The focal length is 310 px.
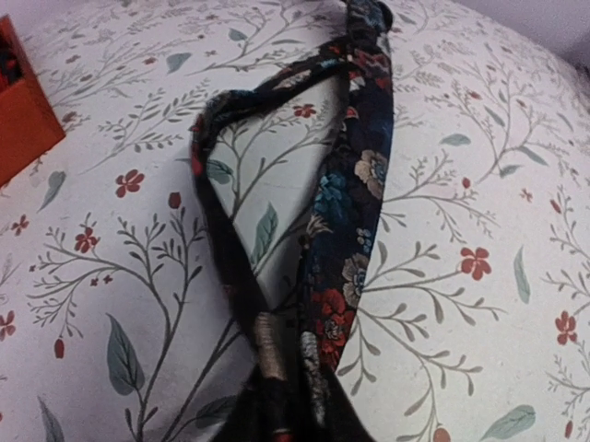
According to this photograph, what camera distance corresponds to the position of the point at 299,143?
0.159m

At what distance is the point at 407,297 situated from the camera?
11.5 centimetres

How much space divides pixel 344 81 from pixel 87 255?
0.182 metres

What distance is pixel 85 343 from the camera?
0.318ft

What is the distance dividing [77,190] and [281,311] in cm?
12.0

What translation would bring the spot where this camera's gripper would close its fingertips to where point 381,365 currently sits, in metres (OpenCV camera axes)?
(0.031, 0.001, 0.007)

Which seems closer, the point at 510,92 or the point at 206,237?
the point at 206,237

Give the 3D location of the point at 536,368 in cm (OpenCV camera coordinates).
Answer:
(10.6, 6.6, 9.6)

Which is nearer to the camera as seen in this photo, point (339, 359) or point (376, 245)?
point (339, 359)

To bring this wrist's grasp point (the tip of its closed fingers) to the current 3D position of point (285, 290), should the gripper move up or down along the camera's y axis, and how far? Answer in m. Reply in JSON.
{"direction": "up", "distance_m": 0.024}

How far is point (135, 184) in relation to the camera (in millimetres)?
140

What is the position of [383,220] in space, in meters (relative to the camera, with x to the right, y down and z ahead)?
(0.040, 0.002, 0.135)

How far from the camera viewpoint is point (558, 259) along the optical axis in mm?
127

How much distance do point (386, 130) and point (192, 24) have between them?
0.734 ft

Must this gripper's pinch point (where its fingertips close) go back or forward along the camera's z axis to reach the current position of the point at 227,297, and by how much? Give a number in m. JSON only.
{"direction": "forward", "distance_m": 0.018}

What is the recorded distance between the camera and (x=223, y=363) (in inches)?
3.89

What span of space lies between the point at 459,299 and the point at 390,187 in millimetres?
62

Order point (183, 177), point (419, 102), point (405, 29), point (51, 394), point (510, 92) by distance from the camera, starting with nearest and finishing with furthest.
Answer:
point (51, 394) < point (183, 177) < point (419, 102) < point (510, 92) < point (405, 29)

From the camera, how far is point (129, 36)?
0.791ft

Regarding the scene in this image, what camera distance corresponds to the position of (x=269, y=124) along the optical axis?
167mm

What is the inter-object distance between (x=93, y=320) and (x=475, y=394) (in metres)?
0.150

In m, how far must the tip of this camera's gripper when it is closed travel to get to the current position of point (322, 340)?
0.015

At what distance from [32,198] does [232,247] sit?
0.123m

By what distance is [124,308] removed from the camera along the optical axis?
107 millimetres

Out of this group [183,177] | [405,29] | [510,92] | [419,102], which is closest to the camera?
[183,177]

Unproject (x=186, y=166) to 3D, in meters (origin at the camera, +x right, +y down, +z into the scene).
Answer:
(-0.052, -0.025, 0.148)

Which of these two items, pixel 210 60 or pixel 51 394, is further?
pixel 210 60
